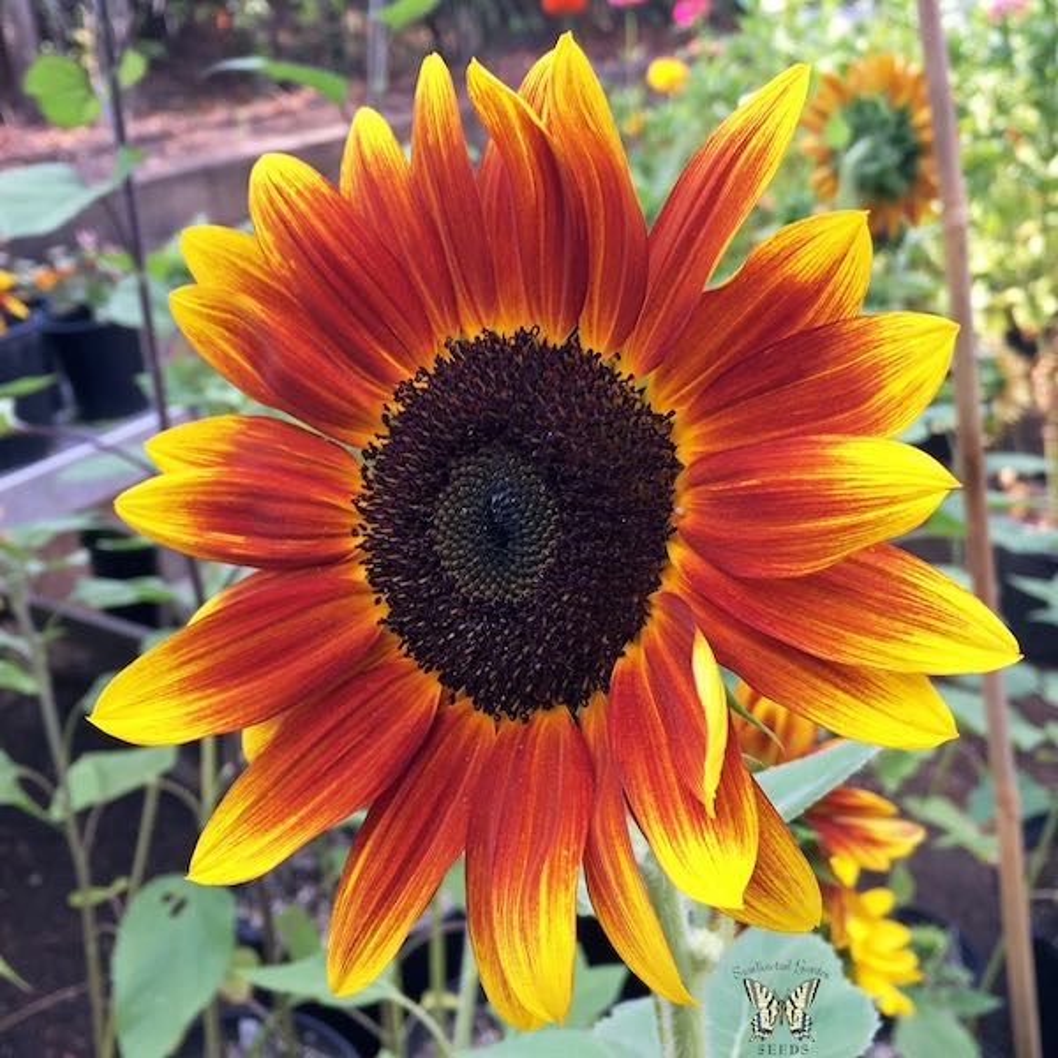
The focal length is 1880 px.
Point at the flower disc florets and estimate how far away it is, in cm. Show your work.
Pixel: (517, 519)
Endpoints: (514, 713), (524, 332)
Size in pixels = sqrt((524 - 514)^2 + (713 - 332)^2) = 381 px
Actual size ≈ 6.1 cm
Distance = focal length * actual size / size in pixels = 1880 * 6.1 / 381 = 30.1 cm
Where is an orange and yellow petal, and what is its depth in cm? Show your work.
Pixel: (873, 612)
Endpoints: (697, 584), (1014, 640)
Size in pixels = sqrt((1014 - 697)^2 + (640 - 584)^2) = 322 px
Actual size ≈ 4.5 cm
Distance = focal length * actual size / size in pixels = 1880 * 4.5 / 322 = 26.3 cm
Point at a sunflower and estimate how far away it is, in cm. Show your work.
Pixel: (538, 522)
Endpoints: (503, 1016), (573, 43)
Size in pixels = sqrt((573 - 503)^2 + (1016 - 43)^2) = 976 px
Actual size ≈ 15.0 cm
Distance = focal length * actual size / size in pixels = 1880 * 15.0 / 976 = 28.9 cm
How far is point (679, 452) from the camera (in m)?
0.293
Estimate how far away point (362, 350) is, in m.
0.308
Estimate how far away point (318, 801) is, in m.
0.285
